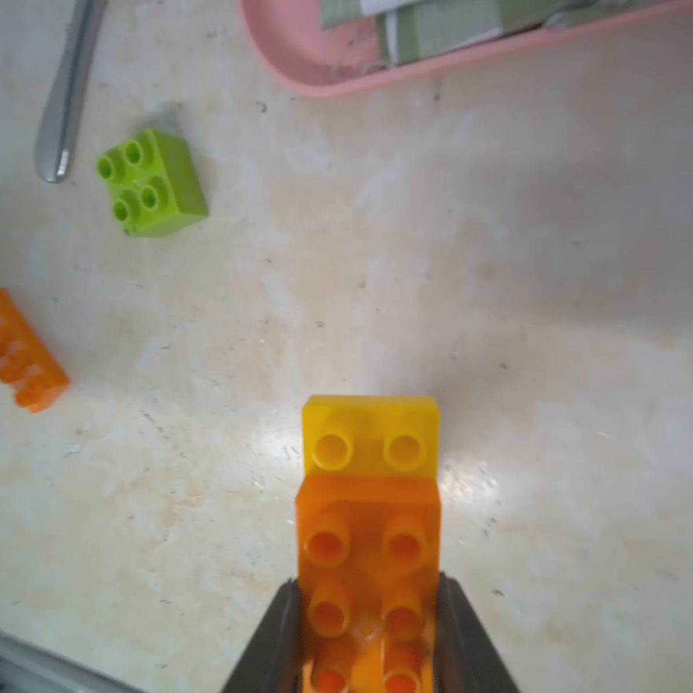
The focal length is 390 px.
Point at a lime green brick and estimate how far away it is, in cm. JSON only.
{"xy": [146, 169], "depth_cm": 16.0}
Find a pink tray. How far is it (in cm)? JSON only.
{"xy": [323, 63], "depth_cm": 14.2}
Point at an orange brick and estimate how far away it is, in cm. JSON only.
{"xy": [11, 345], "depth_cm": 22.3}
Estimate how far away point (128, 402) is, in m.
0.226
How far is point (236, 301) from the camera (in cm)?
18.6
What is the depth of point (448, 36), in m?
0.120
